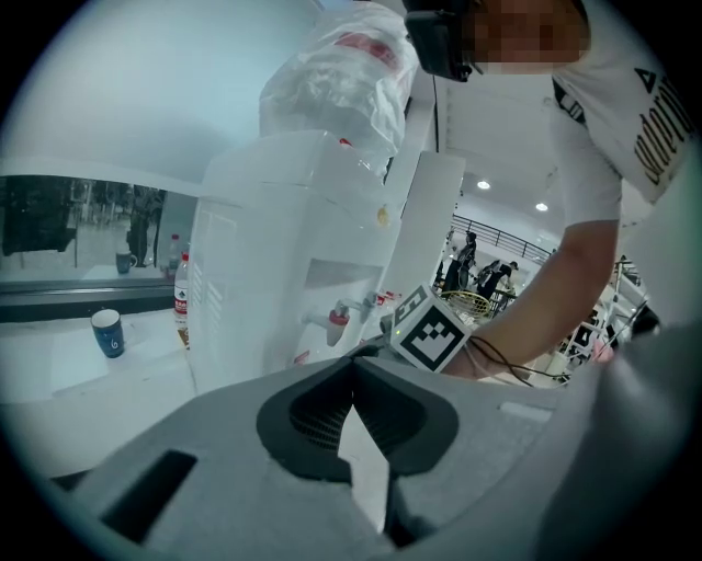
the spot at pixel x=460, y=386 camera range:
2.2 inches.
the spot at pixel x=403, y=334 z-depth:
5.8 inches.
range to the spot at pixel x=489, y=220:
230.7 inches.
